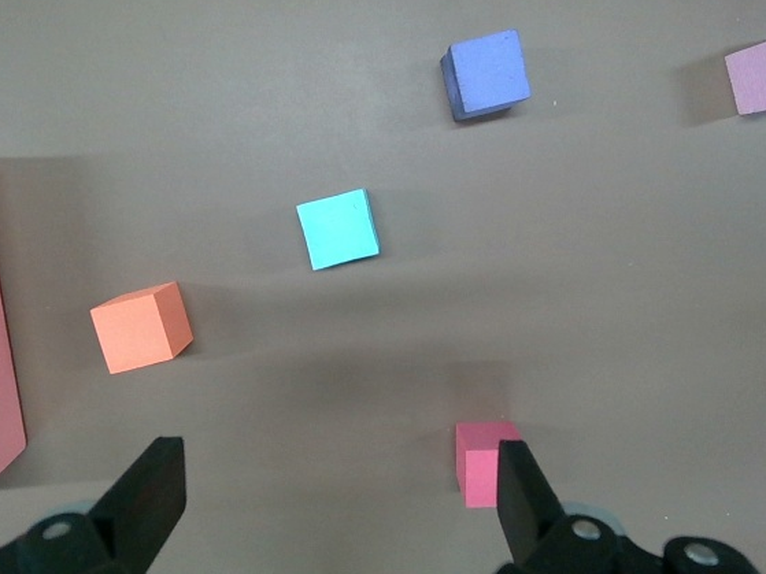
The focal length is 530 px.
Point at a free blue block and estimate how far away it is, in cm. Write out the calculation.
Position in the image: (484, 67)
Edge pixels: (445, 85), (523, 65)
Size in the image = √((523 - 445)² + (85 - 65)²) = 81 px
True size ≈ 7.1 cm
Distance from the camera = focal length × true size / size in the image = 530 × 7.1 / 81 = 46.5 cm
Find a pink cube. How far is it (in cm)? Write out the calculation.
Position in the image: (477, 440)
Edge pixels: (489, 422), (489, 506)
Size in the image = 506 - 422 = 84 px
True size ≈ 7.9 cm
Distance from the camera = focal length × true size / size in the image = 530 × 7.9 / 84 = 49.8 cm
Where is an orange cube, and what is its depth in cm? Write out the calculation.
Position in the image: (143, 326)
Edge pixels: (99, 340), (185, 316)
Size in the image = √((185 - 99)² + (340 - 316)²) = 89 px
True size ≈ 7.8 cm
Distance from the camera = focal length × true size / size in the image = 530 × 7.8 / 89 = 46.4 cm
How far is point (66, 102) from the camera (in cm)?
50.8
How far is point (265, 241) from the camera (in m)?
0.529
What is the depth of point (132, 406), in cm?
55.0
